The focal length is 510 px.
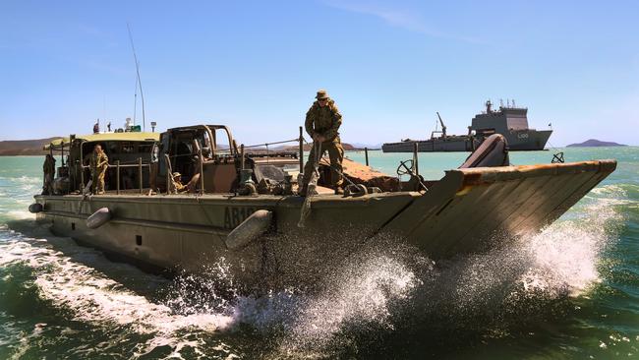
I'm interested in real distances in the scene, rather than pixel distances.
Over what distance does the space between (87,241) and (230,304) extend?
632 centimetres

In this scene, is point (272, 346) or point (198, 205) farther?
point (198, 205)

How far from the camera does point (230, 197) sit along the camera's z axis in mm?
7180

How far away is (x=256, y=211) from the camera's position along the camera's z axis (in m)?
6.59

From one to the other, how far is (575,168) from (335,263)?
9.75 ft

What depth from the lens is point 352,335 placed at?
18.9 feet

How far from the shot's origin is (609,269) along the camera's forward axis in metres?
8.81

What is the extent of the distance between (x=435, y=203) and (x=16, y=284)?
297 inches

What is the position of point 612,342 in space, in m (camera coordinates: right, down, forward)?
(3.25, 1.80, 5.69)

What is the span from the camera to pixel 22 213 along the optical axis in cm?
1944

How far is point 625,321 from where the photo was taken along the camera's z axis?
20.8 feet

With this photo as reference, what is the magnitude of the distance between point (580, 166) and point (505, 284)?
192 centimetres

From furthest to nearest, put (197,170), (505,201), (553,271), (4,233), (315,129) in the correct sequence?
(4,233)
(197,170)
(553,271)
(315,129)
(505,201)

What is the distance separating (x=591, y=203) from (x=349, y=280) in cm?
1535

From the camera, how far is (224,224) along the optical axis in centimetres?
731

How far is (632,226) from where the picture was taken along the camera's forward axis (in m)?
13.0

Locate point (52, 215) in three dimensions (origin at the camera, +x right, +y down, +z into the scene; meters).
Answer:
(-7.18, 0.97, 13.84)

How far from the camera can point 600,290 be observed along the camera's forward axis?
24.6 feet

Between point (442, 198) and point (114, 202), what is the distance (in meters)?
7.43

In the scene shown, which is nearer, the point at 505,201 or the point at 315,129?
the point at 505,201

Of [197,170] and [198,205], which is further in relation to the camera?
[197,170]

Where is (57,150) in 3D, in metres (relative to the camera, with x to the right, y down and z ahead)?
(-7.06, -0.78, 13.86)

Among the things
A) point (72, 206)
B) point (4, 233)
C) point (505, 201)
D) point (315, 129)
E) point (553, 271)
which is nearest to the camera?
point (505, 201)
